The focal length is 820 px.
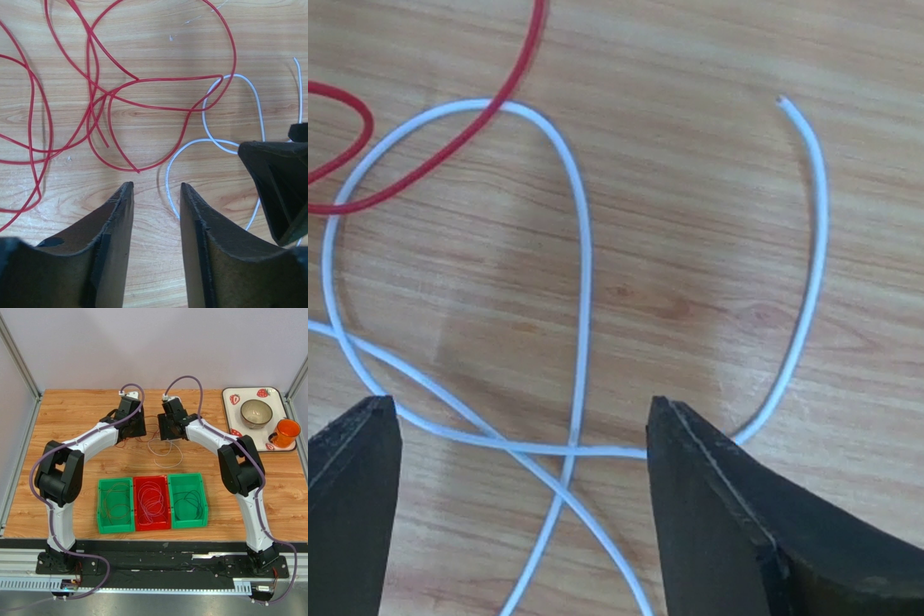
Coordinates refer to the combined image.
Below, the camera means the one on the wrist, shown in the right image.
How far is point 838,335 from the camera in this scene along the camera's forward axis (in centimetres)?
17.2

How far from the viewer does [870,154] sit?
0.166 m

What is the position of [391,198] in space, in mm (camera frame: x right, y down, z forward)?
(-46, -22, 163)

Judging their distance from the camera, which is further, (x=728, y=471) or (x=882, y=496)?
(x=882, y=496)

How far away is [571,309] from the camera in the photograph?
0.168 metres

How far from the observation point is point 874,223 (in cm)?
16.8

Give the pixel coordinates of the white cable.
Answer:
(571,451)

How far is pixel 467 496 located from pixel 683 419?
68 mm

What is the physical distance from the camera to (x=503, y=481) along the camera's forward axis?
17.4 cm

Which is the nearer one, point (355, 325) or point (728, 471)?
point (728, 471)

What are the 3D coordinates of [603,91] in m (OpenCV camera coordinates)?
(-0.003, -0.042, 0.162)

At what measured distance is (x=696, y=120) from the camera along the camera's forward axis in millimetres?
163

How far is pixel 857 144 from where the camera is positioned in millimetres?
166

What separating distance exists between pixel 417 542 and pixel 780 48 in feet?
0.417

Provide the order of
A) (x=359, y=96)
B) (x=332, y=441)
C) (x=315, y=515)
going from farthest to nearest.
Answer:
(x=359, y=96) → (x=332, y=441) → (x=315, y=515)

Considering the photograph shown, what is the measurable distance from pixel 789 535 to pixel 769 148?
99 mm

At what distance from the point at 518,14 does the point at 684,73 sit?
34mm

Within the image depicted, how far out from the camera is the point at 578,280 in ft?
0.549
